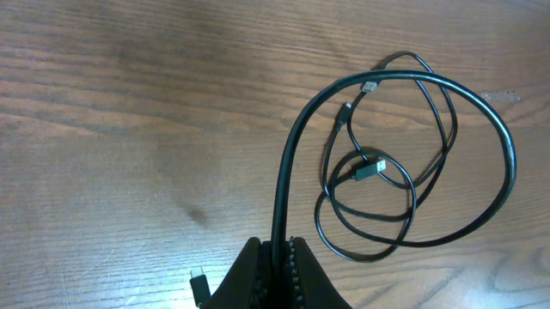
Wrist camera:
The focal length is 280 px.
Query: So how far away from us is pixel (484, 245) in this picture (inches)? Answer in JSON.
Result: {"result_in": 14.6}
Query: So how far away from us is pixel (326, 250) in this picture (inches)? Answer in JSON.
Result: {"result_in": 11.6}
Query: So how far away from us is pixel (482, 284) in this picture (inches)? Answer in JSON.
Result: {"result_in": 14.3}
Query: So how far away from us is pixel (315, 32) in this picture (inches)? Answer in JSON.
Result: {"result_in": 12.3}
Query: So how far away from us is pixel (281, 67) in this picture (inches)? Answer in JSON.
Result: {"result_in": 11.6}
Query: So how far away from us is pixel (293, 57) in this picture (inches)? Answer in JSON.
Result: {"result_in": 11.9}
